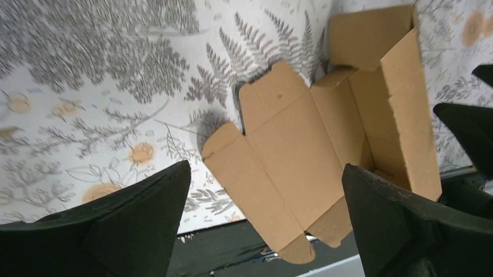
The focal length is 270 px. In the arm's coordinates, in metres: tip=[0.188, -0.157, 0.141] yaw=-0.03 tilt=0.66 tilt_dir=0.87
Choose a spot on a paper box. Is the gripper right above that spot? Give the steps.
Paper box: pixel (355, 120)
Going straight down, the gripper lands at: (207, 110)
Gap right in the picture ≈ 0.184 m
Gap up in the picture ≈ -0.035 m
Picture right, in the arm's axes = (cos(yaw), sin(yaw)) = (cos(-0.03), sin(-0.03)) = (1.000, -0.030)
Picture up, in the arm's axes = (-sin(yaw), cos(yaw)) = (0.030, 1.000)
Move = gap right × picture right + gap up × picture up = 0.184 × (1.000, -0.030) + (-0.035) × (0.030, 1.000) = (0.183, -0.041) m
New position = tip + move = (0.188, -0.157) + (0.183, -0.041) = (0.371, -0.198) m
Distance to move = √(0.183² + (-0.041)²) = 0.188 m
Lined up (within 0.02 m)? 0.188 ≥ 0.02, so no
